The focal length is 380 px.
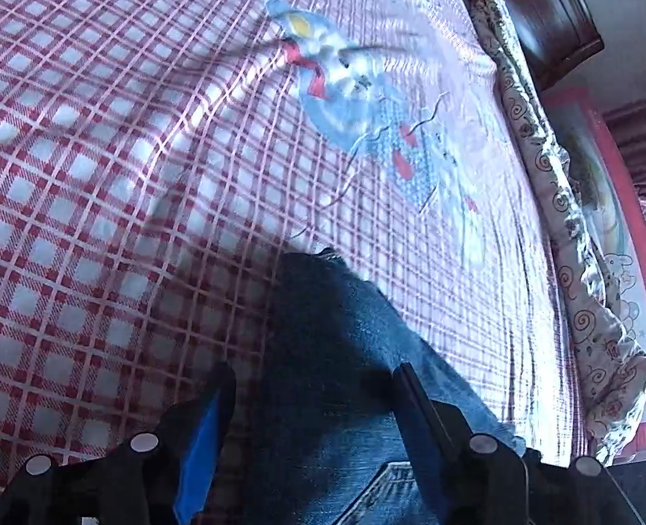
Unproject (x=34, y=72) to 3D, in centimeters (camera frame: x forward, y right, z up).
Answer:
(9.0, -10.0, 6.9)

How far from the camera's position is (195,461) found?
0.071 metres

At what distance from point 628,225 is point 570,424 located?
1135 mm

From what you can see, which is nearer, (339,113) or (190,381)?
(190,381)

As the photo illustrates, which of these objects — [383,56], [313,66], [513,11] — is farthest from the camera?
[513,11]

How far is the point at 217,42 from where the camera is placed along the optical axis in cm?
16.3

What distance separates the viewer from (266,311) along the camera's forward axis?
0.142 metres

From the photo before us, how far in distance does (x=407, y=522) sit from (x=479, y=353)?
19.1cm

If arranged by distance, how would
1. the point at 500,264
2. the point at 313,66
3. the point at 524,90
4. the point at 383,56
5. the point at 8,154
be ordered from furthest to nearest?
the point at 524,90 > the point at 500,264 > the point at 383,56 > the point at 313,66 > the point at 8,154

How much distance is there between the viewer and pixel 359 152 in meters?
0.227

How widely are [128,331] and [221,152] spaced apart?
0.081 metres

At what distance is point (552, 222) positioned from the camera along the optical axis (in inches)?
28.92

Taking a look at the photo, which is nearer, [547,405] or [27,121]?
[27,121]

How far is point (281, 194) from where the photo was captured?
166 mm

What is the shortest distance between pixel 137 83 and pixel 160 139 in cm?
2.8

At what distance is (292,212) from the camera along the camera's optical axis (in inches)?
6.58

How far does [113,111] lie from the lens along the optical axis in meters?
0.112

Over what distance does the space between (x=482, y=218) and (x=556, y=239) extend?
0.482m

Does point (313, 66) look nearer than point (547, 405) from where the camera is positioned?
Yes

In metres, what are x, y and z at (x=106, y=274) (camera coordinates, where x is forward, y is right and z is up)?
(0.099, -0.065, -0.003)

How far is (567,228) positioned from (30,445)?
91.2cm

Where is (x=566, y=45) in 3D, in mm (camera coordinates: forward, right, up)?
(1482, 1341, 1210)

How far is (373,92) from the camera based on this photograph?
0.274 meters
